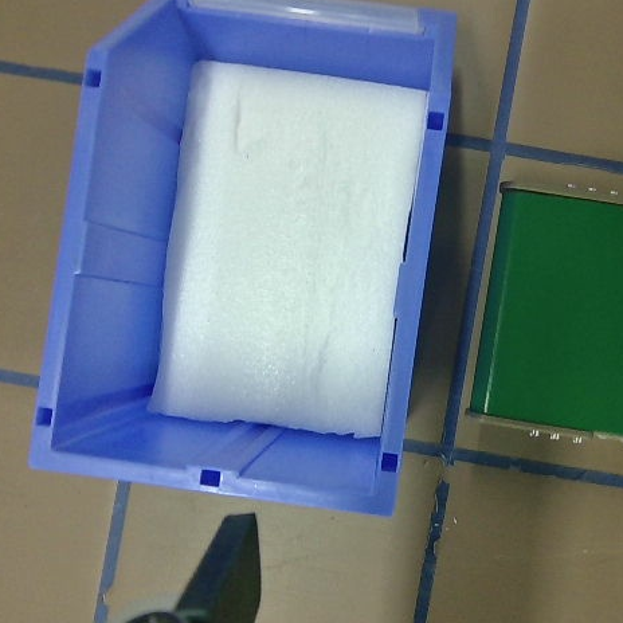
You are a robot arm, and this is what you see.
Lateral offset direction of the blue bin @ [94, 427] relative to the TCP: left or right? For the blue bin @ [94, 427], it's left.
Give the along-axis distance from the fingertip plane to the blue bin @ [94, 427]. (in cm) About 21.4 cm along the axis.
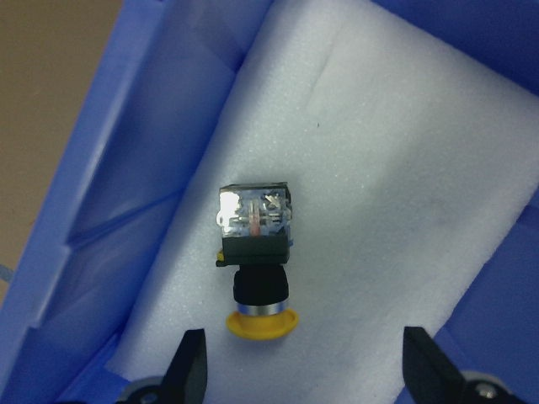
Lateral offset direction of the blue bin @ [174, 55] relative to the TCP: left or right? For the blue bin @ [174, 55], it's left.
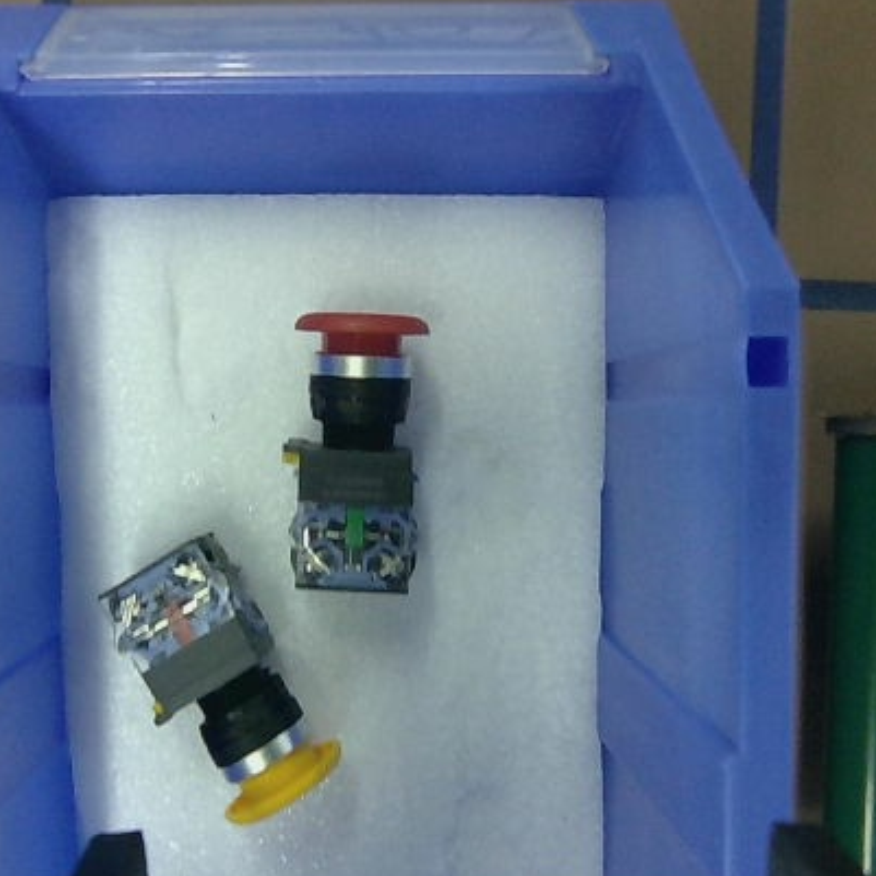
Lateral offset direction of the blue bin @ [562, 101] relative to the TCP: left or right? For the blue bin @ [562, 101], it's right.
